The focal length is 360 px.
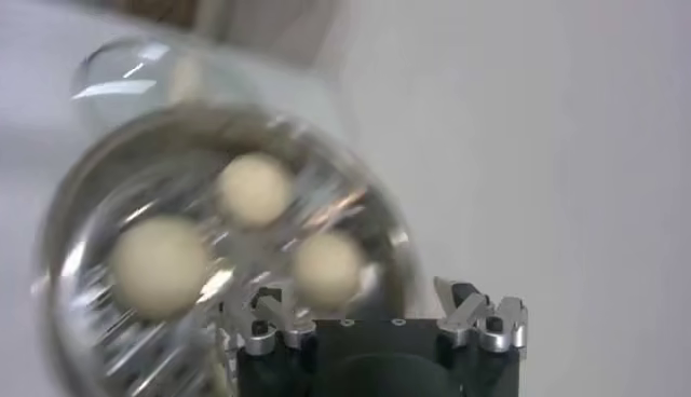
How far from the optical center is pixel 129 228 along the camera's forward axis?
29.7 cm

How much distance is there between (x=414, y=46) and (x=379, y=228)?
0.45m

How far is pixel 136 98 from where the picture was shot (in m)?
0.56

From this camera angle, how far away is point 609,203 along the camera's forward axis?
16.26 inches

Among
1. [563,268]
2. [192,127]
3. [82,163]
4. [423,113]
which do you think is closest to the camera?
[82,163]

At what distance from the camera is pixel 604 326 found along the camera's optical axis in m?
0.41

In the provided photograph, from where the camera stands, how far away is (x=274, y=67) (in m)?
0.80

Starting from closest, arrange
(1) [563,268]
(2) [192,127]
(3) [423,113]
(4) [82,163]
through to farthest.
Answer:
(4) [82,163] < (2) [192,127] < (1) [563,268] < (3) [423,113]

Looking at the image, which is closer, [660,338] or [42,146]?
[660,338]

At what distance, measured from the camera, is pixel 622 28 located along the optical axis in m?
0.41

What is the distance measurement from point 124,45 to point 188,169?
0.43m

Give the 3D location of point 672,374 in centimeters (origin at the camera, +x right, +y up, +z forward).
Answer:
(32.9, -17.2, 35.9)

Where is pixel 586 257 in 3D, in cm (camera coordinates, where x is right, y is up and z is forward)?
(28.9, -6.3, 42.7)

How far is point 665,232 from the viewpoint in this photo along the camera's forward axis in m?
0.37

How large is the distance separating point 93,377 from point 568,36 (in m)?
0.61

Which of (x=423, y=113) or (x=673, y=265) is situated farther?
(x=423, y=113)

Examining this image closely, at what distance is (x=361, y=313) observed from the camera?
353 millimetres

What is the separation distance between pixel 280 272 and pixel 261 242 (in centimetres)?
3.5

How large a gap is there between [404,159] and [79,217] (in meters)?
0.53

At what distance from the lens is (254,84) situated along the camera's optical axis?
0.73 m

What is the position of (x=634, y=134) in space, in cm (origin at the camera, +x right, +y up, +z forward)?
(32.4, 8.0, 39.8)

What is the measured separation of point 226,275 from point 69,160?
0.32 meters

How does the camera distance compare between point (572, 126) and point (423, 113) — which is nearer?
point (572, 126)
